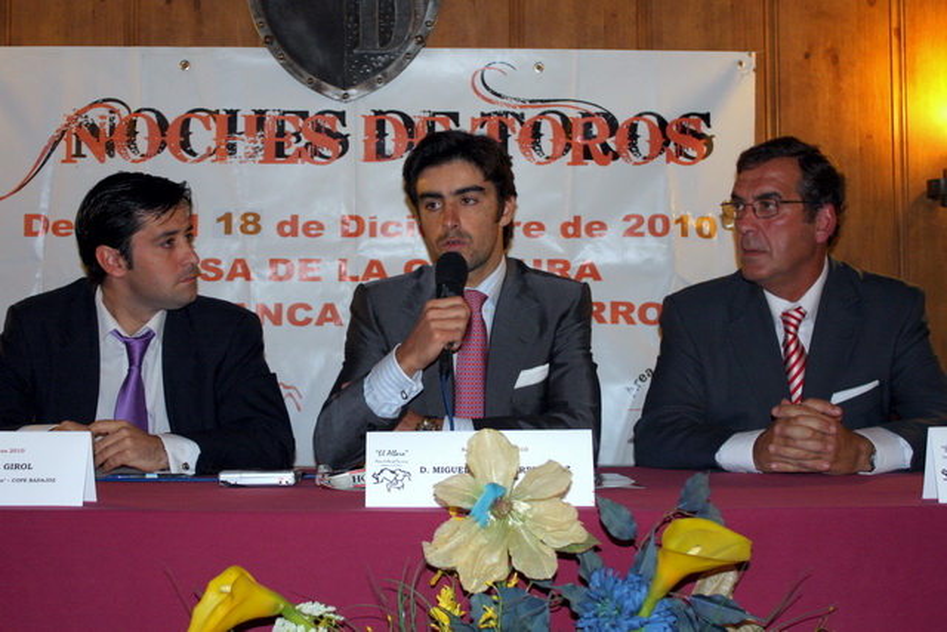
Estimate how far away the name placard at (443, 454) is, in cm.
133.0
